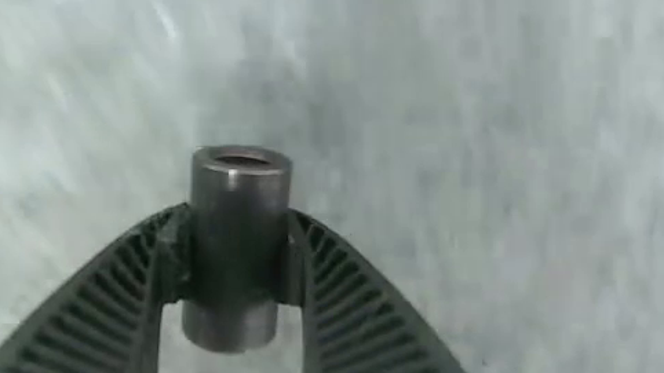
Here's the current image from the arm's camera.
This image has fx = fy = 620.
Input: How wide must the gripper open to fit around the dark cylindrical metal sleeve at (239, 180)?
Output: Roughly 0.6 in.
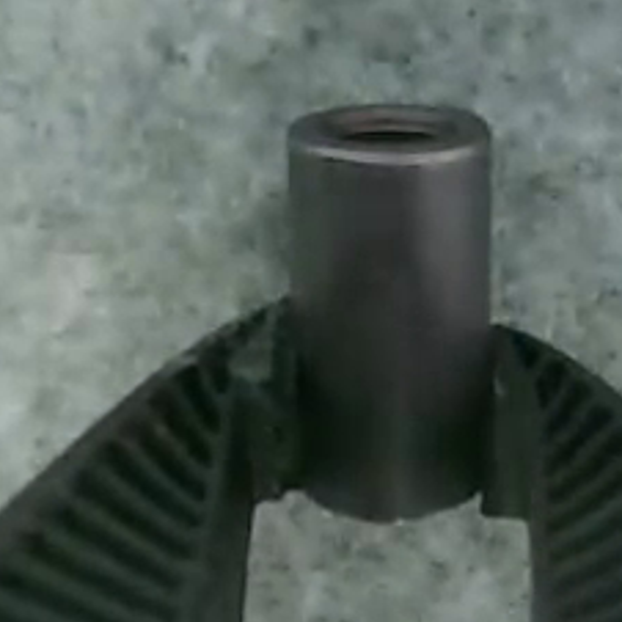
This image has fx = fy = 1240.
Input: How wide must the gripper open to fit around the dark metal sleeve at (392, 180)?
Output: Roughly 0.7 in.
